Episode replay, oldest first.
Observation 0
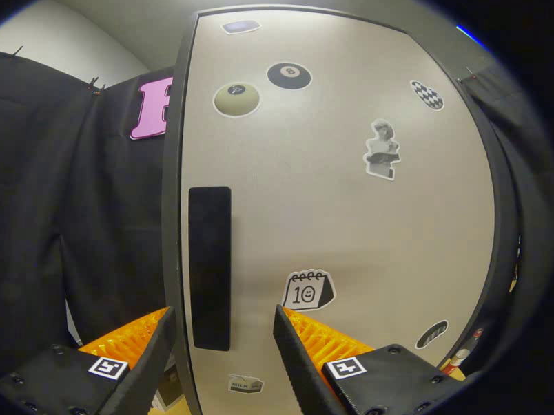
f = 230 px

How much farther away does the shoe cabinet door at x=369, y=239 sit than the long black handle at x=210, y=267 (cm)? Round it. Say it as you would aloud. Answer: three centimetres
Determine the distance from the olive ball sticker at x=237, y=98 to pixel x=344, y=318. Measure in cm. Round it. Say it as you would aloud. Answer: twenty-five centimetres
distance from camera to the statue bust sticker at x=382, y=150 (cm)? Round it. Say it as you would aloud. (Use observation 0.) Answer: eighteen centimetres
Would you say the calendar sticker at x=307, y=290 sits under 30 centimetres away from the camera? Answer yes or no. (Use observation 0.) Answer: yes
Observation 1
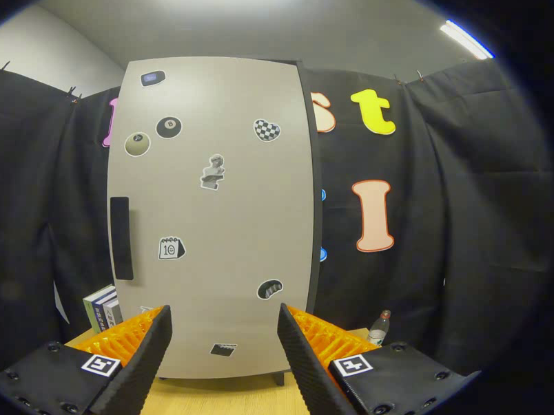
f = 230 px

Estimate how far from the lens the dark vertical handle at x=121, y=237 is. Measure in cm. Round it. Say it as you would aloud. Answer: twenty-seven centimetres
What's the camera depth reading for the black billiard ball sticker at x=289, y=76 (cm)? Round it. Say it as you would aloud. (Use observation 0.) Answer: nineteen centimetres
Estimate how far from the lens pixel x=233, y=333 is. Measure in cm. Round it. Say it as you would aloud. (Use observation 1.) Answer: thirty-four centimetres
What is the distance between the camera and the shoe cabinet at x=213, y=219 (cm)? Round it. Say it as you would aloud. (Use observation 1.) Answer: thirty-four centimetres
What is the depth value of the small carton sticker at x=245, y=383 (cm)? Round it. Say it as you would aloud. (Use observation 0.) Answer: seventeen centimetres
